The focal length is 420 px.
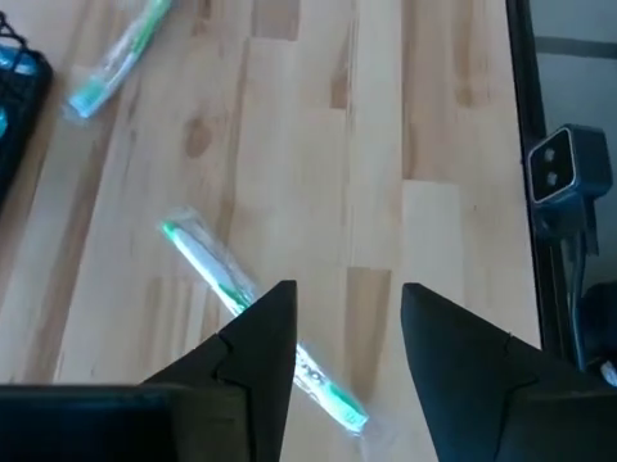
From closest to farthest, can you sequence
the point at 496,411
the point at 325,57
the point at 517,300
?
the point at 496,411 → the point at 517,300 → the point at 325,57

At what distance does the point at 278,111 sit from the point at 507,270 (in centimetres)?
20.6

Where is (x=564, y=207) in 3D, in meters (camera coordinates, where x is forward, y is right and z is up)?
(0.277, 0.172, 0.016)

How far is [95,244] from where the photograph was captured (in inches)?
11.26

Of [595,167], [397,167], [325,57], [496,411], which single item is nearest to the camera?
[496,411]

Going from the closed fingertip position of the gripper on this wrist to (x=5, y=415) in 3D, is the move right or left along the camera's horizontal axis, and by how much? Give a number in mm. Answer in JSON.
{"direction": "left", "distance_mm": 37}

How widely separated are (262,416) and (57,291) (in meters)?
0.262

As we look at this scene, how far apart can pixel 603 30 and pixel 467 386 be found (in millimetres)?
1939

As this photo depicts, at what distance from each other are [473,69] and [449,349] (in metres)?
0.331

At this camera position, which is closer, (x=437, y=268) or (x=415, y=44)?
(x=437, y=268)

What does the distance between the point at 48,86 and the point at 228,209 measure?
0.178 metres

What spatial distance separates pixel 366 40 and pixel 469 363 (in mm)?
337

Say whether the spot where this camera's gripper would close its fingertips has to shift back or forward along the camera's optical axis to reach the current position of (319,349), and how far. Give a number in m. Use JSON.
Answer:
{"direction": "forward", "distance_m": 0.160}

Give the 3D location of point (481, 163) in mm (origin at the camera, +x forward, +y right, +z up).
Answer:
(318, 132, 52)

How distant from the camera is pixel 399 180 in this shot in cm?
31.0

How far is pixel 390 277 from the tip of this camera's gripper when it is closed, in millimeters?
183

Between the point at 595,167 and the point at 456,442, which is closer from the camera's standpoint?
the point at 456,442

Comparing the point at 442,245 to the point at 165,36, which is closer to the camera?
the point at 442,245

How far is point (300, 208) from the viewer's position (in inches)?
11.81

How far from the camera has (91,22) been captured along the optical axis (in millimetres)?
346

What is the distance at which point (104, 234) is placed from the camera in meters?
0.289

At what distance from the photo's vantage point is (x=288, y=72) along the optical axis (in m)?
0.337

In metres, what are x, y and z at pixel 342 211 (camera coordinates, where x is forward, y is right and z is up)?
(0.301, 0.025, 0.014)

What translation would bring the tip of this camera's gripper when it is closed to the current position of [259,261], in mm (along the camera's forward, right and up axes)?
(177, -45, -1)

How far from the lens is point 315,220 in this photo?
0.976 feet

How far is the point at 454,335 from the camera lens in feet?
0.246

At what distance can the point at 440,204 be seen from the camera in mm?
305
